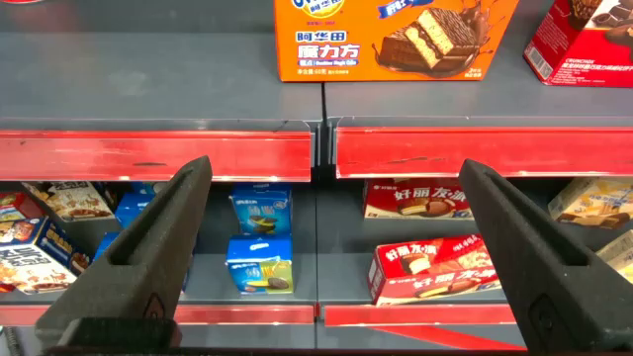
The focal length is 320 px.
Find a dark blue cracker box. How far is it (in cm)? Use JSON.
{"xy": [262, 199], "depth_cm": 57.5}
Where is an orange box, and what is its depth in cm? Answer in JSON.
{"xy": [348, 40], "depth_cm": 25.3}
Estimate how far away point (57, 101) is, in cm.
26.7
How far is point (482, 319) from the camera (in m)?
0.594
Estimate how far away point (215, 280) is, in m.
0.633
